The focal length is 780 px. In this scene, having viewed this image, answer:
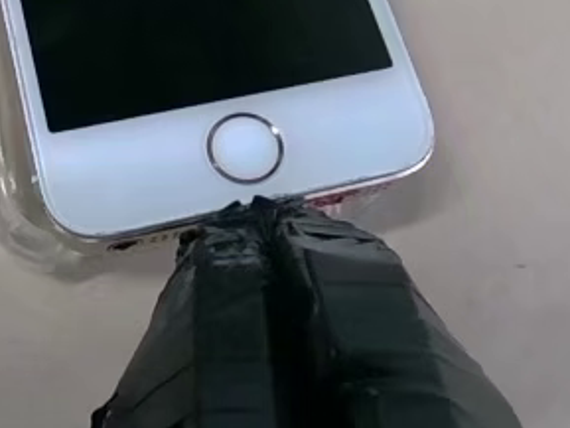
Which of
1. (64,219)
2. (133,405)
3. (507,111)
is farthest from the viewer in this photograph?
(507,111)

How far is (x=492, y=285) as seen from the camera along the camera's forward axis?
0.117 meters

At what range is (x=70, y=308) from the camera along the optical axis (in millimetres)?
105

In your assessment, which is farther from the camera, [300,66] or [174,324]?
[300,66]

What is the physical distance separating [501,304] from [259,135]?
4.3 cm

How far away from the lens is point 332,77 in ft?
0.369

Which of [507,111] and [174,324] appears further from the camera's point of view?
[507,111]

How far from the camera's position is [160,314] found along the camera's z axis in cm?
7.6

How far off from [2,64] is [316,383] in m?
0.066

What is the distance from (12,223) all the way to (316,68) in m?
0.048

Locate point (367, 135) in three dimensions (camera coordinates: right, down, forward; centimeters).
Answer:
(1.1, -1.1, 11.1)

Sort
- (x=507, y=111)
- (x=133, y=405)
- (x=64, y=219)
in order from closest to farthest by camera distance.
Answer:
(x=133, y=405), (x=64, y=219), (x=507, y=111)

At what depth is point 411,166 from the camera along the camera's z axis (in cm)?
11.2

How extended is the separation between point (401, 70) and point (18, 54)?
0.055m

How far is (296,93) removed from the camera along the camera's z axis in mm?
110

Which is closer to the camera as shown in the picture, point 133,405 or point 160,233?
point 133,405

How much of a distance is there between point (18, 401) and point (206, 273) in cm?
4.1

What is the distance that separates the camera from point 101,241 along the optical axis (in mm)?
98

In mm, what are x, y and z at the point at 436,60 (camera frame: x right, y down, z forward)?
(24, -24, 125)

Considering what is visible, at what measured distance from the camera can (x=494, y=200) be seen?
0.395 feet

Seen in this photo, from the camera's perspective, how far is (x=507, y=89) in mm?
127

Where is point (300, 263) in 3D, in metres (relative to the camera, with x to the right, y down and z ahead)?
(0.001, 0.005, 0.077)
